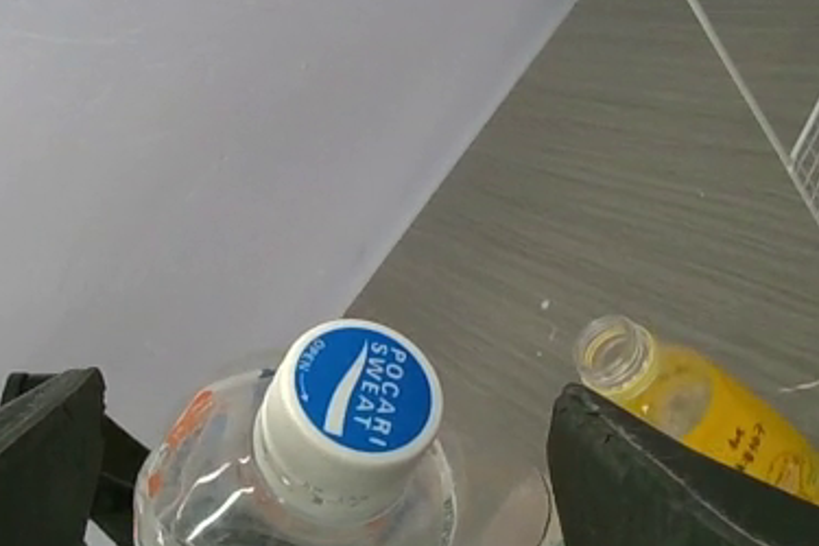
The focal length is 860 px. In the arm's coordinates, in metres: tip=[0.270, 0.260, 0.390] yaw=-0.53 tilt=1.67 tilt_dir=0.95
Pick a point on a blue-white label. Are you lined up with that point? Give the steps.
Blue-white label: pixel (361, 383)
Where the gripper would land if lowered vertically: (321, 397)
Gap right in the image ≈ 0.008 m
Gap up in the image ≈ 0.001 m
Image right, in the arm's axes = (cos(yaw), sin(yaw)) = (cos(-0.53), sin(-0.53)) = (0.863, -0.506)
Image up, in the arm's axes = (-sin(yaw), cos(yaw)) = (0.506, 0.863)
Move = gap right × image right + gap up × image up = 0.008 × (0.863, -0.506) + 0.001 × (0.506, 0.863) = (0.007, -0.003) m
Target = tip + move = (0.270, 0.260) + (0.007, -0.003) = (0.277, 0.257) m
Distance to move = √(0.007² + (-0.003)²) = 0.008 m
Lined up (within 0.02 m)? 0.008 < 0.02, so yes
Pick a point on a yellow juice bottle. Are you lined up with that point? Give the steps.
Yellow juice bottle: pixel (667, 383)
Where the gripper would land if lowered vertically: (321, 397)
Gap right in the image ≈ 0.013 m
Gap up in the image ≈ 0.115 m
Image right, in the arm's axes = (cos(yaw), sin(yaw)) = (cos(-0.53), sin(-0.53)) = (0.863, -0.506)
Image up, in the arm's axes = (-sin(yaw), cos(yaw)) = (0.506, 0.863)
Move = gap right × image right + gap up × image up = 0.013 × (0.863, -0.506) + 0.115 × (0.506, 0.863) = (0.069, 0.093) m
Target = tip + move = (0.270, 0.260) + (0.069, 0.093) = (0.339, 0.353) m
Distance to move = √(0.069² + 0.093²) = 0.116 m
Lined up (within 0.02 m)? 0.116 ≥ 0.02, so no
